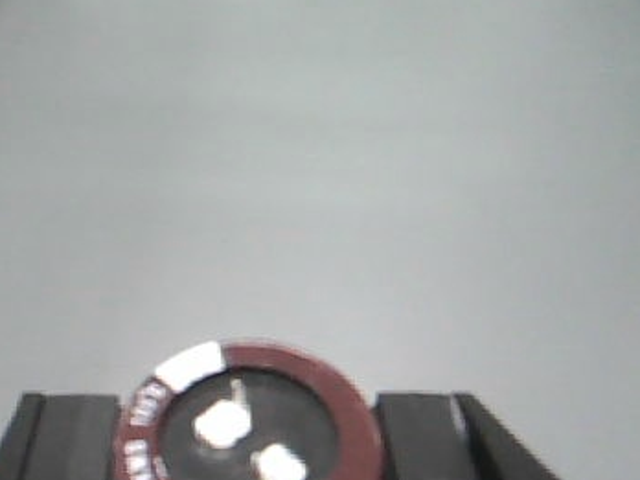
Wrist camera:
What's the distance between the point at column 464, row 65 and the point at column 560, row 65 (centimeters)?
Approximately 20.9cm.
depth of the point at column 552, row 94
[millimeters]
Approximately 1981mm.
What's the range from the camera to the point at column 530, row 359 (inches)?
Approximately 58.8in.
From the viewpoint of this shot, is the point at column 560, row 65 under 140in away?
Yes.
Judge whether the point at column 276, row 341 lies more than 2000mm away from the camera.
No.
